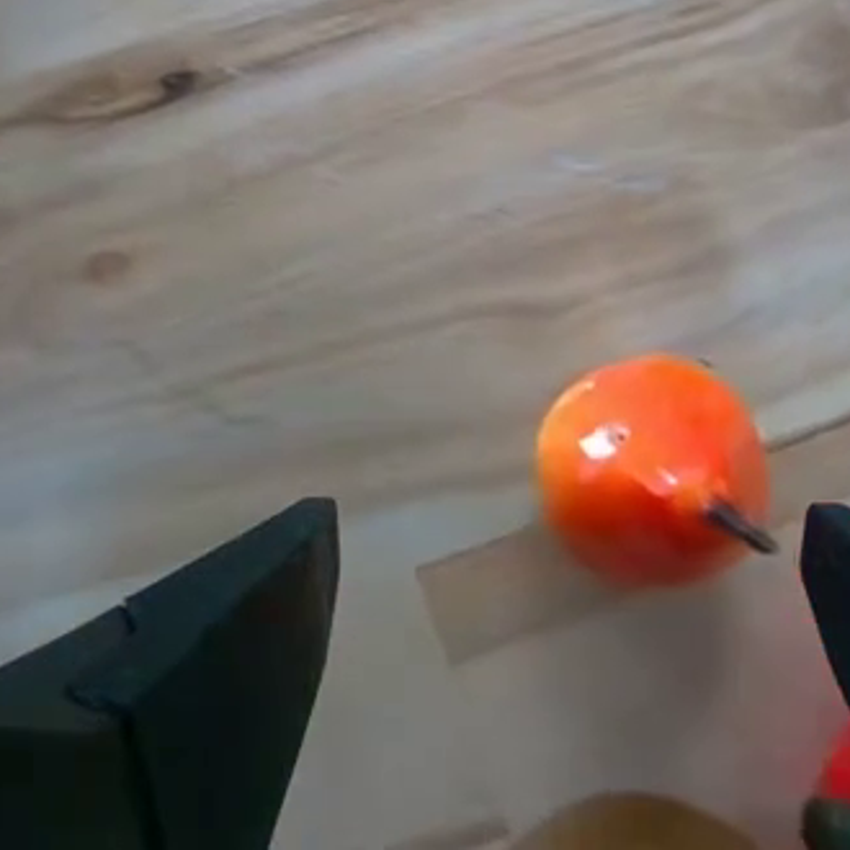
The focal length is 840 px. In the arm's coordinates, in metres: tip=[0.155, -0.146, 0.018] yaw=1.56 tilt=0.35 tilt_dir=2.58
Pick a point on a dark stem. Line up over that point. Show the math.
Dark stem: pixel (740, 526)
Spot straight below the gripper: (564, 532)
Gap right in the image ≈ 0.021 m
Gap up in the image ≈ 0.002 m
Image right, in the arm's axes = (cos(yaw), sin(yaw)) = (cos(1.56), sin(1.56)) = (0.011, 1.000)
Image up, in the arm's axes = (-sin(yaw), cos(yaw)) = (-1.000, 0.011)
Move = gap right × image right + gap up × image up = 0.021 × (0.011, 1.000) + 0.002 × (-1.000, 0.011) = (-0.002, 0.021) m
Goal = tip + move = (0.155, -0.146) + (-0.002, 0.021) = (0.153, -0.125) m
Length of the move = √((-0.002)² + 0.021²) = 0.021 m
Lined up before moving (within 0.02 m)? 0.021 ≥ 0.02, so no
